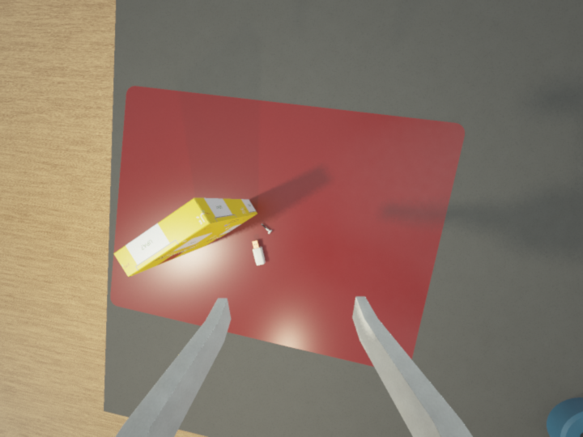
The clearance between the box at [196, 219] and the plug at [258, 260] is 3.4cm.
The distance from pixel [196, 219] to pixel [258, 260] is 16.4cm.
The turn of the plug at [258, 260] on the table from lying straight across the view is 76°.
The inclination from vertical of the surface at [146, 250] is 90°.
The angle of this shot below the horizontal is 82°.
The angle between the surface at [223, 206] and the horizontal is 90°.
